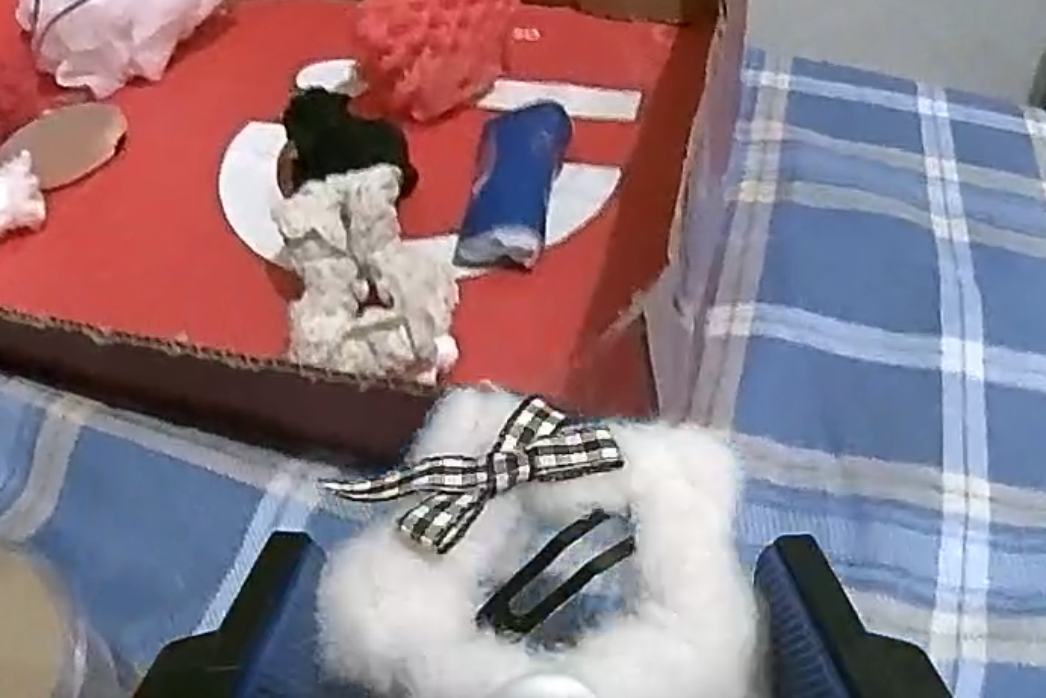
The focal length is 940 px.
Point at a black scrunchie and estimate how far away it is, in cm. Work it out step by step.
Pixel: (329, 140)
Endpoints: (286, 135), (408, 147)
Size in pixels = sqrt((408 - 286)^2 + (147 - 135)^2) = 123 px
True size: about 3.8 cm
Distance from the camera = focal length * true size / size in pixels = 940 * 3.8 / 123 = 29.0 cm
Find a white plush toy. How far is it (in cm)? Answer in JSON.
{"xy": [497, 474], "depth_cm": 11.7}
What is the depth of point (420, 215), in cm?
28.9
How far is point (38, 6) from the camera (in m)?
0.33
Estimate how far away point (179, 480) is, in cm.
20.6
